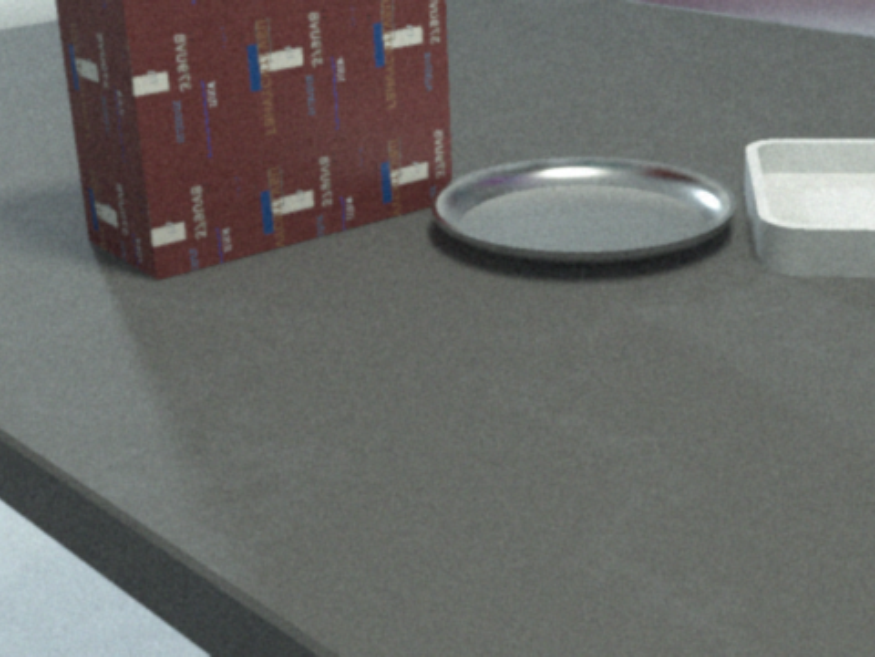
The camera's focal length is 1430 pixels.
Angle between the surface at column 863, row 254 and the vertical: 0 deg
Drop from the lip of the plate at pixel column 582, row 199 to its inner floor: 1.0 cm
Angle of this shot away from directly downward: 67 deg
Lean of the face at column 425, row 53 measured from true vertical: 0 deg
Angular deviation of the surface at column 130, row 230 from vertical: 0 deg
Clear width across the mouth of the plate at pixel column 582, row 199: 12.7 cm
